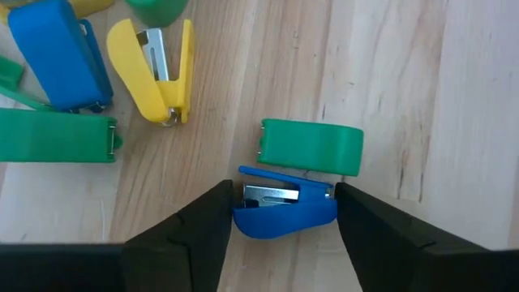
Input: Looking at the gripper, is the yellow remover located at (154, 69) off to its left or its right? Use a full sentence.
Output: From the hand's current position, the yellow remover located at (154, 69) is to the left.
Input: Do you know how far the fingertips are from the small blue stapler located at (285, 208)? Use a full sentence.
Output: The Euclidean distance from the gripper fingertips to the small blue stapler located at (285, 208) is 0.014 metres.
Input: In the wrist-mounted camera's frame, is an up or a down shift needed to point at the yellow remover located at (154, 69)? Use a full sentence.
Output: Going by the hand-eye camera, the hand must shift toward the yellow remover located at (154, 69) up.
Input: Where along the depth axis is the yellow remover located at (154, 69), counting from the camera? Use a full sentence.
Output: From the viewpoint of this photo, the yellow remover located at (154, 69) is 0.096 metres away.
